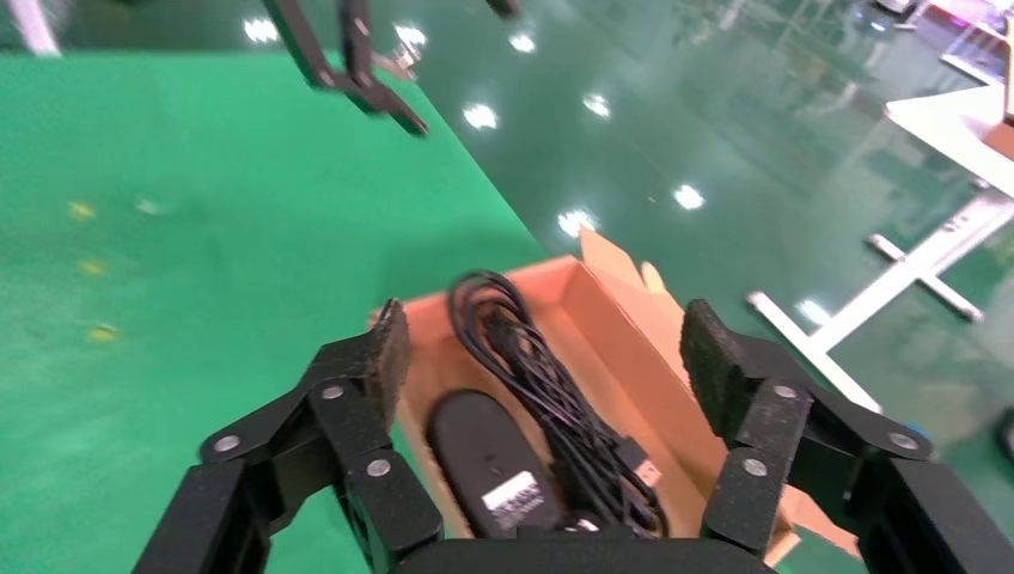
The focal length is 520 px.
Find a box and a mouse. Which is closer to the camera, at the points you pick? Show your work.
Box: pixel (634, 346), depth: about 43.6 cm
Mouse: pixel (478, 460), depth: about 34.9 cm
Compare the depths: 34.9 < 43.6
Closer to the camera: mouse
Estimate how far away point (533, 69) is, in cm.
229.2
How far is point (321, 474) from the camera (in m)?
0.106
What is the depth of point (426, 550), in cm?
6.8
